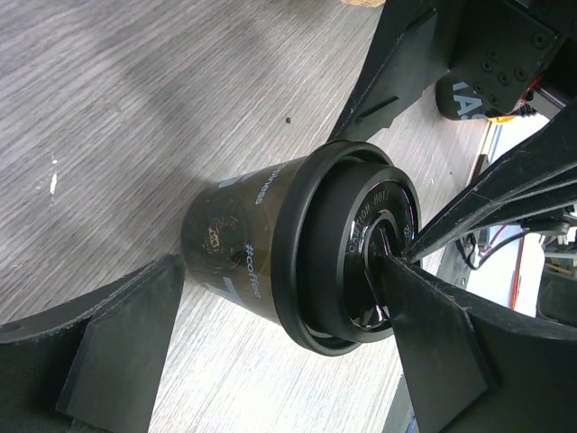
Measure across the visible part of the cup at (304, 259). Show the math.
Real span ≈ 10.3 cm
Edges: (214, 292), (418, 219)
Span in the image = √((418 - 214)² + (292 - 219)²) = 217 px
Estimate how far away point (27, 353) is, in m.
0.060
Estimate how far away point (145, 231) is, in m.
0.182
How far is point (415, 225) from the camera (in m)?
0.161
